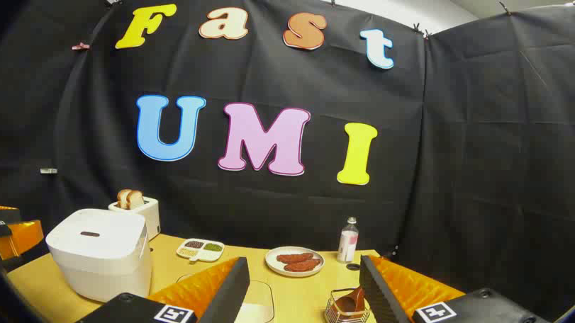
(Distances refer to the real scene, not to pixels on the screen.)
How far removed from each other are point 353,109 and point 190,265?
100.5 centimetres

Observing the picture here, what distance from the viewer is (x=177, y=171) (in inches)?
34.42

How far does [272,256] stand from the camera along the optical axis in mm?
766

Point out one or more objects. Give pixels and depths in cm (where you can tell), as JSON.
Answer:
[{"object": "holder", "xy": [343, 318], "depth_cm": 34.7}, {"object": "cooker", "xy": [98, 252]}]

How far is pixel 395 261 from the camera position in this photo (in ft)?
3.53

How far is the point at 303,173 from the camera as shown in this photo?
3.236ft

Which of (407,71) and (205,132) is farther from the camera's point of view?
(407,71)

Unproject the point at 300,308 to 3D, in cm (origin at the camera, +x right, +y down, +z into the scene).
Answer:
(2.6, 43.5, 48.0)

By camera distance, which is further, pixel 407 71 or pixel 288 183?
pixel 407 71

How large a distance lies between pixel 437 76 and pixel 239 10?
3.881 ft

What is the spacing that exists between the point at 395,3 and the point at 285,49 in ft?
3.75

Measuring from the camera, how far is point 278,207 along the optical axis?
0.97 meters

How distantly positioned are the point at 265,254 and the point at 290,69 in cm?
87.4

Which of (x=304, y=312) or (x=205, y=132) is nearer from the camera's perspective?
(x=304, y=312)

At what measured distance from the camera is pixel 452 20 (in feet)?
4.01

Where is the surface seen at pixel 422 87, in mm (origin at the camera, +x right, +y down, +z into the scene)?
(820, -516, 1151)

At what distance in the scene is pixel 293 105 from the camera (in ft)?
3.16

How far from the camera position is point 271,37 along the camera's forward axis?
0.93 meters
